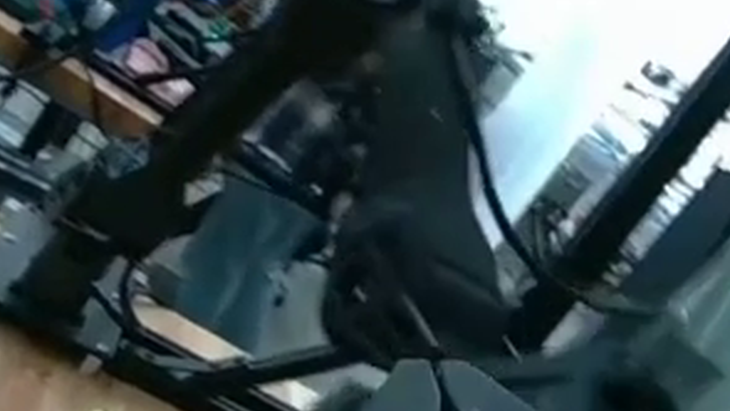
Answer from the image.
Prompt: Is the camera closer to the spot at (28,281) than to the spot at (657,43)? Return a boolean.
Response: True

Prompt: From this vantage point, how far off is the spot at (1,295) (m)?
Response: 0.621 m.

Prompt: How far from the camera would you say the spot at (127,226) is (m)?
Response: 0.635 m.

